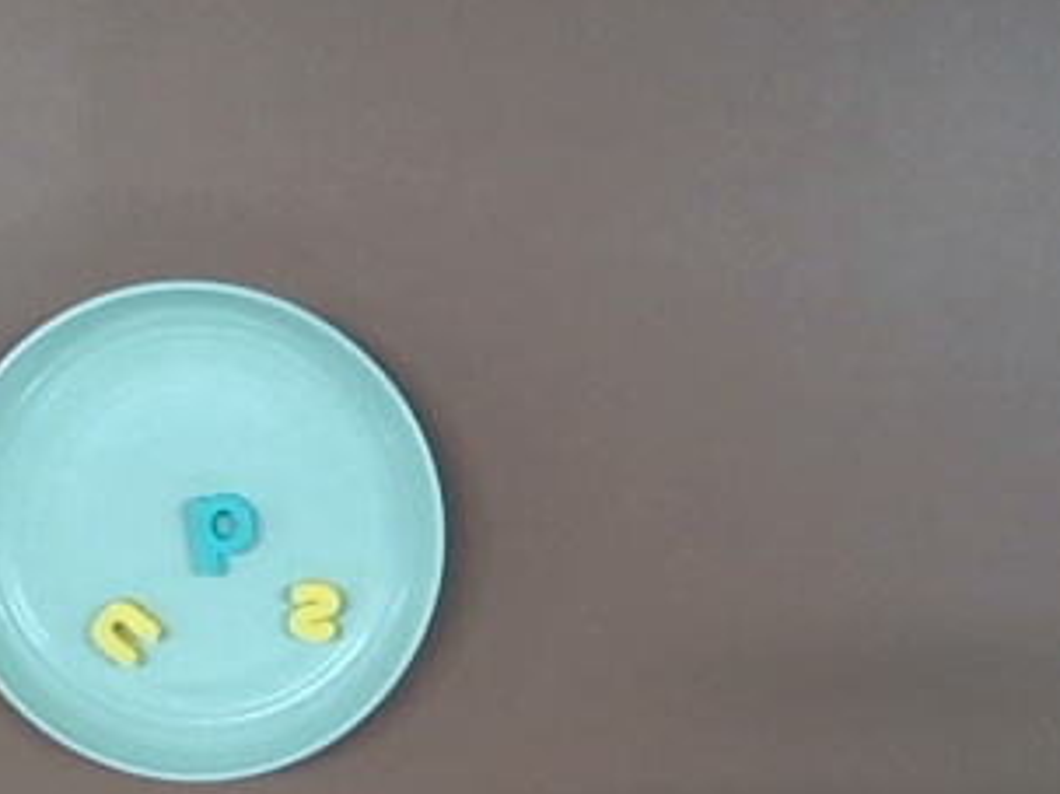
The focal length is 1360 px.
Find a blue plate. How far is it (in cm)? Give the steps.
Position in the image: (183, 452)
Edges: (190, 281), (190, 778)
Span in pixels = 778 - 281 = 497 px
Actual span ≈ 19.9 cm
Distance from the camera = focal length × actual span / span in pixels = 1360 × 19.9 / 497 = 54.5 cm
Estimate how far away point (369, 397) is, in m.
0.527
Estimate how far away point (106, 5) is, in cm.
51.8
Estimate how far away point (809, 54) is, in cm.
51.6
